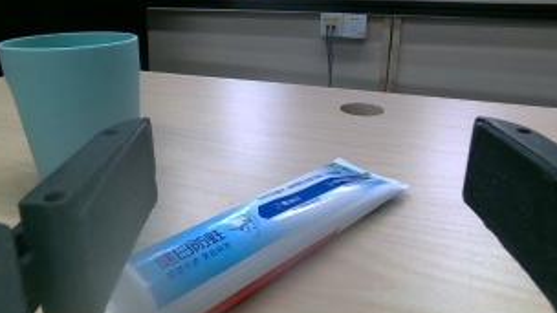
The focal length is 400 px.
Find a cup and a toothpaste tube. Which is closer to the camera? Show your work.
Cup: pixel (70, 70), depth ≈ 23.6 cm
Toothpaste tube: pixel (195, 273), depth ≈ 15.3 cm
Depths: 15.3 < 23.6
Closer: toothpaste tube
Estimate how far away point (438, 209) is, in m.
0.253
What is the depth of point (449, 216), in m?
0.244
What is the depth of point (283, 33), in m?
1.550
